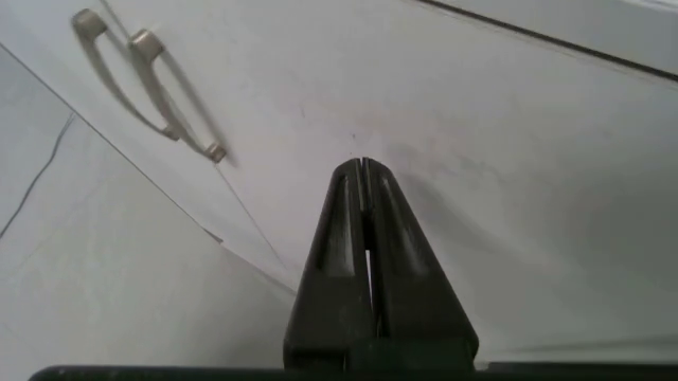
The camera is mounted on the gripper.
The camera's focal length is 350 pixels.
As far as I can tell, the surface at column 246, row 280 is 0.881m from the camera.
The depth at the surface at column 231, row 267 is 0.894m.
Between the surface at column 246, row 280 and the surface at column 231, row 267, the distance is 0.054m.
